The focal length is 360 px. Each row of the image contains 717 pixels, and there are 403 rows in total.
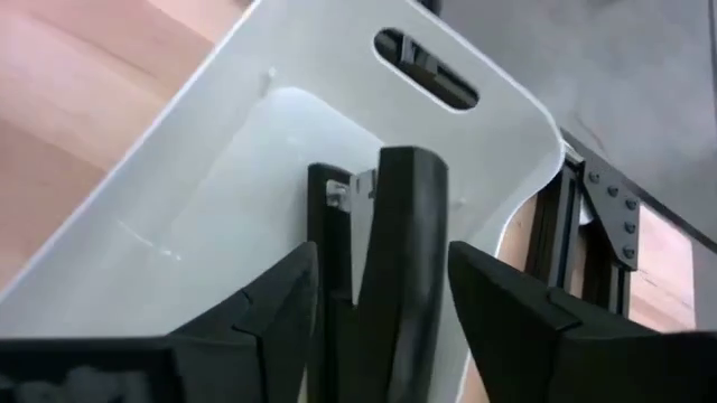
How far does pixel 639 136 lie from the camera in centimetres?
172.0

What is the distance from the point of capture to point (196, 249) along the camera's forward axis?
0.158 meters

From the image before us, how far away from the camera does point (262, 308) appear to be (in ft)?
0.219

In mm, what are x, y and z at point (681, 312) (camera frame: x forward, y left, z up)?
(279, -252, -86)

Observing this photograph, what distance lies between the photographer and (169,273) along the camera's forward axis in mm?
151

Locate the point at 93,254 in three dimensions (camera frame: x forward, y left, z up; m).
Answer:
(0.140, 0.101, -0.021)

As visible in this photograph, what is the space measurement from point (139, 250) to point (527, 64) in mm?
1669

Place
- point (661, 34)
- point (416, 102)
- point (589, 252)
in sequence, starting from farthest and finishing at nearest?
point (661, 34)
point (589, 252)
point (416, 102)

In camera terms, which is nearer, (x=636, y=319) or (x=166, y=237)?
(x=166, y=237)

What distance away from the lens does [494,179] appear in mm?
180

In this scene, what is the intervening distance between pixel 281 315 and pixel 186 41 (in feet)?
0.592

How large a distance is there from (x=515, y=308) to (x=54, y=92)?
0.201 meters

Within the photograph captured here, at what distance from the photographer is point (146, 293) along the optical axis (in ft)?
0.478

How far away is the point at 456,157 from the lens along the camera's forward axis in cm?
19.2

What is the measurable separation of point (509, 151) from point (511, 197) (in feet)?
0.071

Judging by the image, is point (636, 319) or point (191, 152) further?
point (636, 319)

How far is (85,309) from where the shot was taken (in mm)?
137

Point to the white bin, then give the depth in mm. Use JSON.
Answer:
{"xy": [224, 224], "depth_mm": 166}

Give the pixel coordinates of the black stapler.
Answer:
(381, 242)
